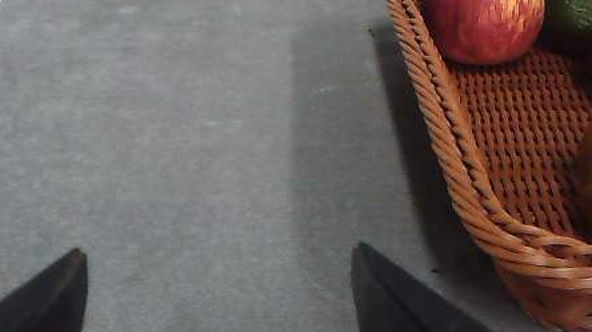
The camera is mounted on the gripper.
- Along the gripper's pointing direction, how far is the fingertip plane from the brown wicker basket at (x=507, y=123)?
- That'd be 20.9 cm.
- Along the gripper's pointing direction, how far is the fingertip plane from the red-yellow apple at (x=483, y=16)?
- That'd be 24.9 cm.
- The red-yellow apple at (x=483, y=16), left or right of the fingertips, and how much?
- 15.1 cm to the right, roughly.
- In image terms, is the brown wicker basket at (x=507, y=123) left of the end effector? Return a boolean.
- false
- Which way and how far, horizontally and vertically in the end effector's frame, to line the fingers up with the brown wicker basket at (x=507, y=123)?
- You'd move 15.7 cm to the right and 4.9 cm down.
